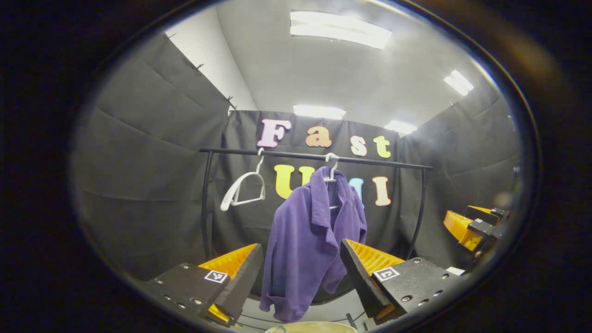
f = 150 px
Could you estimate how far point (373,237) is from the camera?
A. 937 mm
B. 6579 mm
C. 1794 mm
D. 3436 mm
A. 937 mm
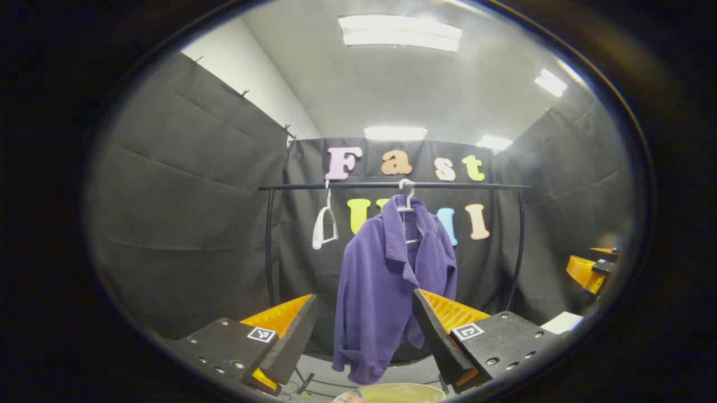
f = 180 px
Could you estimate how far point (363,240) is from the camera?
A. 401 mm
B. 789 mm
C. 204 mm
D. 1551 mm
A. 401 mm
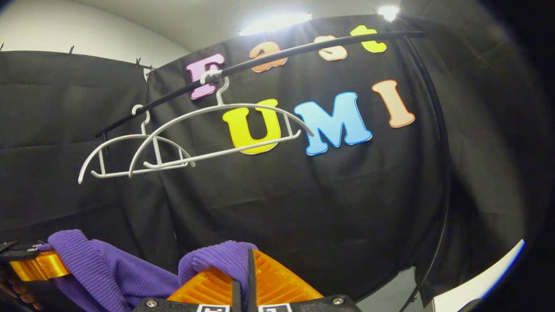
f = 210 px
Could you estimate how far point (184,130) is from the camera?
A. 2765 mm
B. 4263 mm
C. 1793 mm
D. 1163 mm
D. 1163 mm
